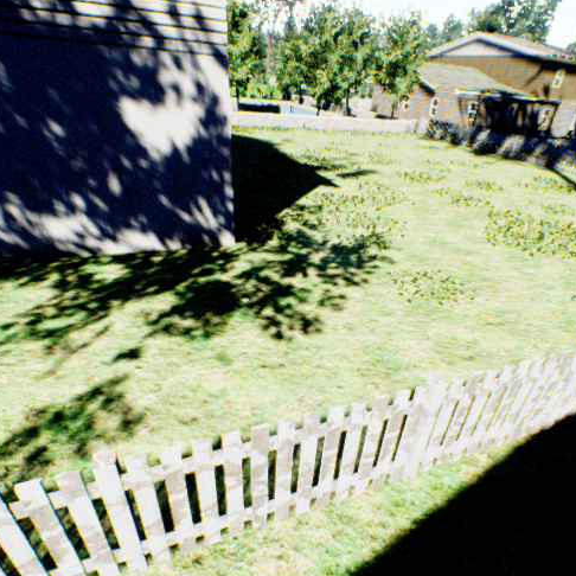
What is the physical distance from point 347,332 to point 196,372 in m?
2.38

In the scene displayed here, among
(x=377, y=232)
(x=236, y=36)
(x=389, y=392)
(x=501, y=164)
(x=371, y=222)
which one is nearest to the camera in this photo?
(x=389, y=392)

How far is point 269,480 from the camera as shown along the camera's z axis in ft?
11.7

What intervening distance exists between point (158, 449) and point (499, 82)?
170ft

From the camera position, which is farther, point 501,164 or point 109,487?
point 501,164

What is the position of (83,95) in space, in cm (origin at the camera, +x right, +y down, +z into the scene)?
(-334, -314, 686)

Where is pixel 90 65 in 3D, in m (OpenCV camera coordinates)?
(-3.14, -3.53, 6.72)

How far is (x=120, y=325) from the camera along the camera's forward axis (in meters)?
5.84

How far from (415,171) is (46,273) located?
619 inches

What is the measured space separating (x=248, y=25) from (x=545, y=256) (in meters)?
25.6

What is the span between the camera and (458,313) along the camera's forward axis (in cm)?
657

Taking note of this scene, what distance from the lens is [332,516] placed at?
128 inches

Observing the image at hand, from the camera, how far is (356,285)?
7376 mm

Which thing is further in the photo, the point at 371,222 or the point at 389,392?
the point at 371,222

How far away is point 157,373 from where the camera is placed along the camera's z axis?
16.1 feet

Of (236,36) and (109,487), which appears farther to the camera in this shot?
(236,36)

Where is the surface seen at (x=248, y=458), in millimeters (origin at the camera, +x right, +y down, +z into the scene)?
(-400, 1764, 3803)

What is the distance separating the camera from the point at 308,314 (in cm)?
633

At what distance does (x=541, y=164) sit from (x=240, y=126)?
1988 cm

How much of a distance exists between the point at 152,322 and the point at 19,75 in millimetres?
4371

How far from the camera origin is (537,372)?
11.3ft

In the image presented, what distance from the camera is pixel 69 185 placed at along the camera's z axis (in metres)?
7.37

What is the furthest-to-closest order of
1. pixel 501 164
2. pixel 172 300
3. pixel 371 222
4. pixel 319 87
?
pixel 319 87 → pixel 501 164 → pixel 371 222 → pixel 172 300
